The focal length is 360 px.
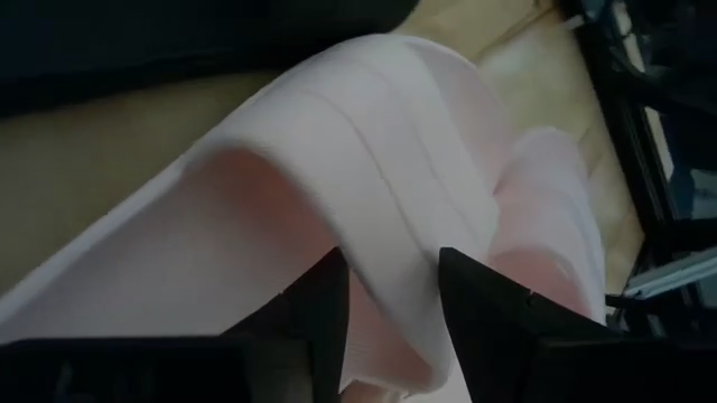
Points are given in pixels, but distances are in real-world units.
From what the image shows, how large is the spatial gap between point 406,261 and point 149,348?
75mm

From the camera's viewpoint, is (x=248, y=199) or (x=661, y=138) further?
(x=661, y=138)

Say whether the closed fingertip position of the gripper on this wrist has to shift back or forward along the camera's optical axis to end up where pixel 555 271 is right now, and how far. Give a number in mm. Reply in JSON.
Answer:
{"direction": "forward", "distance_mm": 27}

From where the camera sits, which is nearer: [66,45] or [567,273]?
[66,45]

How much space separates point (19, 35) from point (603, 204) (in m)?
0.499

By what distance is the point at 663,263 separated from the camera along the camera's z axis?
441 mm

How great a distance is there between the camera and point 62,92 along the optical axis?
0.106 meters

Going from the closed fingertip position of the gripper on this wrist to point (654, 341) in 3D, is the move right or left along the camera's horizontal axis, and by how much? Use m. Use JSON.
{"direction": "right", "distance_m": 0.020}

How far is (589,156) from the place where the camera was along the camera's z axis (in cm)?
40.9

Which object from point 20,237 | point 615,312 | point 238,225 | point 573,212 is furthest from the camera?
point 615,312

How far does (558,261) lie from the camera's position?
135mm

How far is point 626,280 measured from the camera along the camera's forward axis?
441 mm

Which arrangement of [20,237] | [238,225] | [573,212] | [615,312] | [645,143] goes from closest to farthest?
[20,237]
[238,225]
[573,212]
[615,312]
[645,143]

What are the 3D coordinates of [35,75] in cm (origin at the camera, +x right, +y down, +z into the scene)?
(-9.2, -3.6, 10.2)

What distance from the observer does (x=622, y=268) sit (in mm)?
437

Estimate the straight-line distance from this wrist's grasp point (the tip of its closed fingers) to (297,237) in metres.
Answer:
0.044

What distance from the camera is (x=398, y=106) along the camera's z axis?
115 millimetres

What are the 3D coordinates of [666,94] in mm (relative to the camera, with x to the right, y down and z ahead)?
(340, -122, 399)

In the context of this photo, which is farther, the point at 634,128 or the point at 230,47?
the point at 634,128

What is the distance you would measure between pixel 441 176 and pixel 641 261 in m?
0.482

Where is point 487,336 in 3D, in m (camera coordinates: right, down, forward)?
(0.026, 0.027, 0.073)

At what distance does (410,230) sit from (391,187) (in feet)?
0.045

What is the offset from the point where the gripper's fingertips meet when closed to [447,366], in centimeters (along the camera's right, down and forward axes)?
(1.7, 3.2, 0.4)

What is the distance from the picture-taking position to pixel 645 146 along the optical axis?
0.470 metres

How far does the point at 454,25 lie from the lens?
11.32 inches
